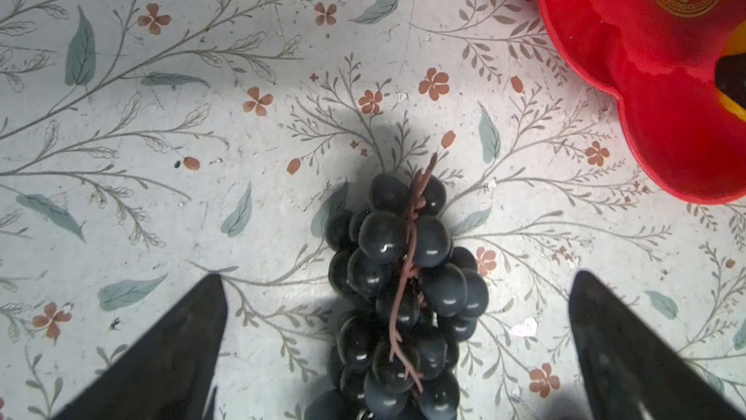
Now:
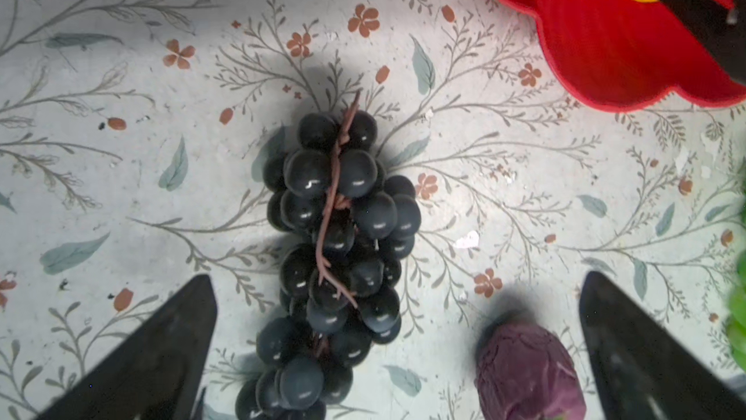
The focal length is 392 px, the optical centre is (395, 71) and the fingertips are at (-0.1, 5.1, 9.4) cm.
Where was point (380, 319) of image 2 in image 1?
[439, 409]
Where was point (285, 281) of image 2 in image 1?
[344, 351]
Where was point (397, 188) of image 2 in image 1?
[463, 261]
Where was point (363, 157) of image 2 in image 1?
[437, 225]
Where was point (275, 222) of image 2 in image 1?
[336, 283]
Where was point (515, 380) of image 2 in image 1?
out of view
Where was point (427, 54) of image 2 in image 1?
[494, 123]
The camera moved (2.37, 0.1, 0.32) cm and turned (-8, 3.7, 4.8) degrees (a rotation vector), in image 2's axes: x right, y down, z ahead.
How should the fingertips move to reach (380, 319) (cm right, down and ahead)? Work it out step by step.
In image 1: (439, 409)
Lens distortion: small
Without the rotation = (439, 409) rotated by (8, -3.7, -4.8) degrees = (433, 318)
Disparity in x = 433 - 380 = 53 px
Pixels from centre = 433 - 395 = 38 px
Depth = (focal length × move right - pixels from centre × move ahead) / disparity = (392 × 2.37 - 38 × 0.32) / 53 = (929.04 - 12.16) / 53 = 916.88 / 53 = 17.3 cm
Right of the camera ≈ -0.6 cm
Down from the camera ≈ 10.2 cm
From the fingertips = (right, down, depth) - fingertips = (-0.6, 10.2, 17.3) - (-0.1, 5.1, 9.4) = (-0.5, 5.1, 7.9) cm
Between the fingers? no
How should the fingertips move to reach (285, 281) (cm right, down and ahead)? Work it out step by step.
In image 1: (344, 351)
Lens distortion: small
Without the rotation = (344, 351) rotated by (8, -3.7, -4.8) degrees = (343, 281)
Disparity in x = 343 - 285 = 58 px
Pixels from centre = 343 - 395 = -52 px
Depth = (focal length × move right - pixels from centre × move ahead) / disparity = (392 × 2.37 - (-52) × 0.32) / 58 = (929.04 - (-16.64)) / 58 = 945.68 / 58 = 16.3 cm
Right of the camera ≈ -4.6 cm
Down from the camera ≈ 8.2 cm
From the fingertips = (right, down, depth) - fingertips = (-4.6, 8.2, 16.3) - (-0.1, 5.1, 9.4) = (-4.5, 3.1, 6.9) cm
Between the fingers? no
